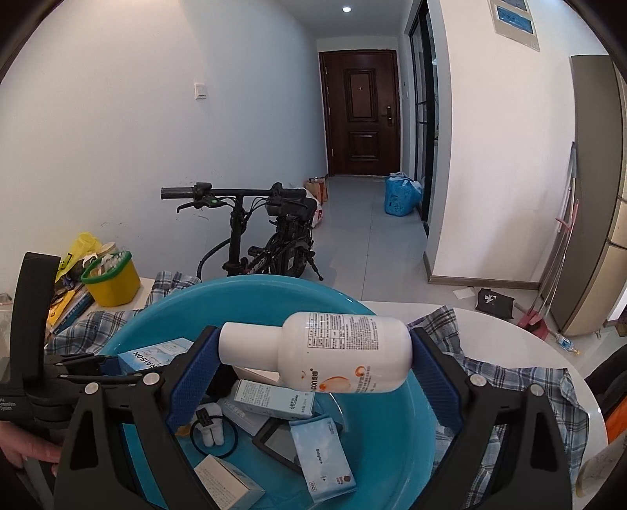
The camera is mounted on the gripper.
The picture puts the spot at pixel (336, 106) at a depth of 11 feet.
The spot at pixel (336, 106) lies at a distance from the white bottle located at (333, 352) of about 13 feet.
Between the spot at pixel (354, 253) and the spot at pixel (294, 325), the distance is 6 feet.
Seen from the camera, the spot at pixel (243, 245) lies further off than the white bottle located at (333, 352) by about 5 feet.
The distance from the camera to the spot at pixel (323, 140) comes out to 11 feet.
